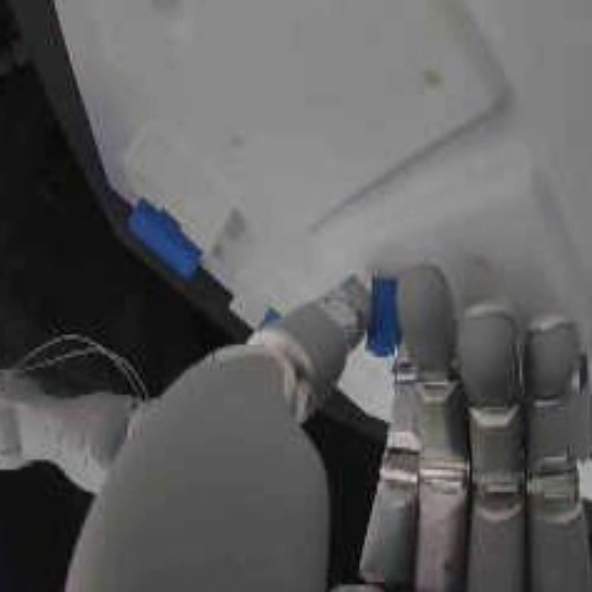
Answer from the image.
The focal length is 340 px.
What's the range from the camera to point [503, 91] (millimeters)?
about 64 mm

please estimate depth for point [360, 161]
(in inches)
about 3.8 in

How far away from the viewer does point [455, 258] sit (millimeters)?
about 97 mm

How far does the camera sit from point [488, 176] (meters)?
about 0.078 m

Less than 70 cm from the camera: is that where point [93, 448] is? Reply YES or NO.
YES

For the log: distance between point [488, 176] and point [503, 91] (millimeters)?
about 19 mm

